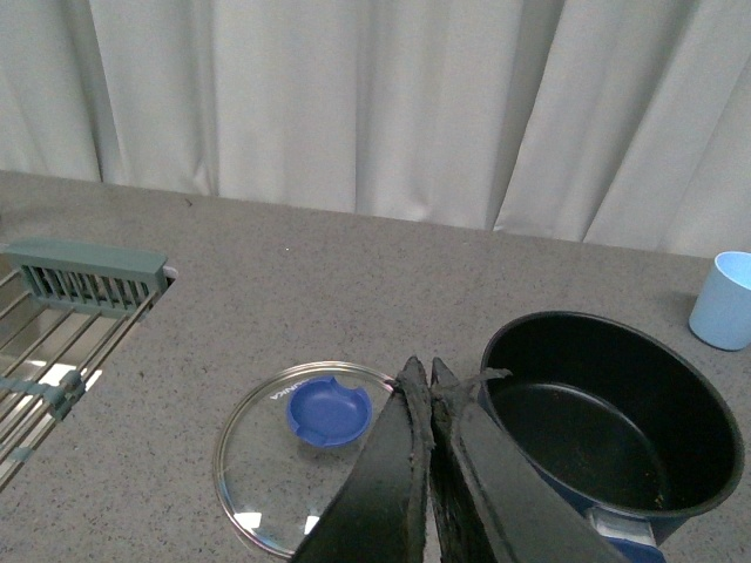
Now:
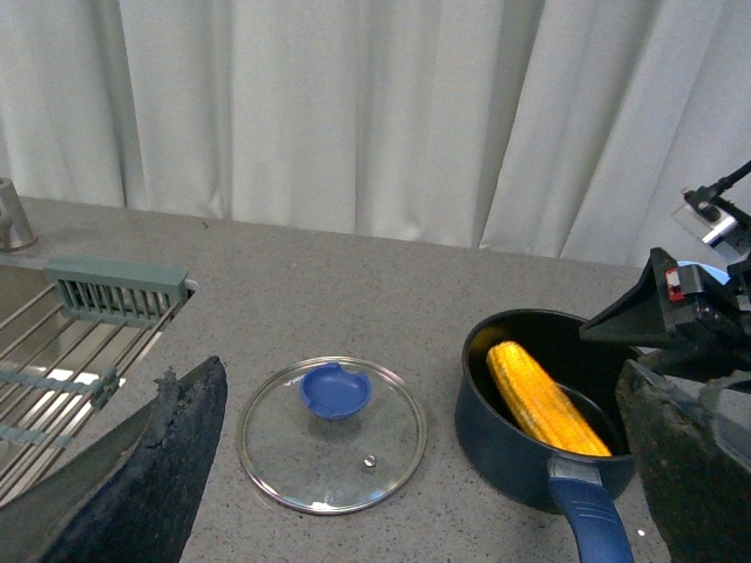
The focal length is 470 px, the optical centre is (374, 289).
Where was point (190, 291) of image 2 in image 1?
[170, 279]
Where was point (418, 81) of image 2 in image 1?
[428, 38]
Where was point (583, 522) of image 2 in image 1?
out of view
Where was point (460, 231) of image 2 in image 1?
[473, 211]
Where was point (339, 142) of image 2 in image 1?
[337, 109]
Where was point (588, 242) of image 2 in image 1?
[616, 225]
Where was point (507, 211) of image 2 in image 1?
[526, 190]
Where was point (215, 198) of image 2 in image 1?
[200, 173]
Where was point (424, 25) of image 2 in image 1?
out of view
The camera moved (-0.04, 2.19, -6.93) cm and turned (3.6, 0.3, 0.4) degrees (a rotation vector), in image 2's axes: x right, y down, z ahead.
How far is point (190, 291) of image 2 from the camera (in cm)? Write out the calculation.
Match in image 1: (170, 279)
Lens distortion: small
Without the rotation = (170, 279) rotated by (-3.6, -0.3, -0.4) degrees = (167, 310)
Shift in x = 167 − 190 = -23 px
Pixels from centre = 167 − 374 = -207 px
Depth = (focal length × move right − pixels from centre × move ahead) / shift = (470 × (-0.04) − (-207) × (-6.93)) / (-23) = (-18.8 − 1434.51) / (-23) = -1453.31 / (-23) = 63.2 cm
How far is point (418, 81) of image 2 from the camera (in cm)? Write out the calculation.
Match in image 1: (428, 38)
Lens distortion: small
Without the rotation = (428, 38) rotated by (-3.6, -0.3, -0.4) degrees = (422, 75)
Shift in y = 75 − 81 = -6 px, too small to triangulate
Estimated depth ≈ 60.6 cm
